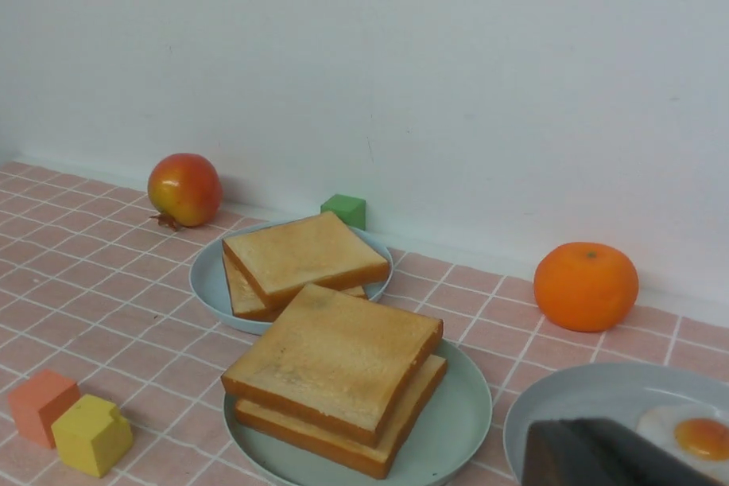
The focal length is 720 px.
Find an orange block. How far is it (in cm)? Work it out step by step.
Position in the image: (48, 394)
Opposite edges: (24, 436), (56, 373)
Size in the image = √((56 − 24)² + (436 − 373)²) = 71 px
True size ≈ 5.0 cm
Distance from the camera = focal length × true size / size in the image = 720 × 5.0 / 71 = 50.7 cm
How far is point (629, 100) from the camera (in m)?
0.561
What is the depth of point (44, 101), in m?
0.936
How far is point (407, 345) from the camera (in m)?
0.505
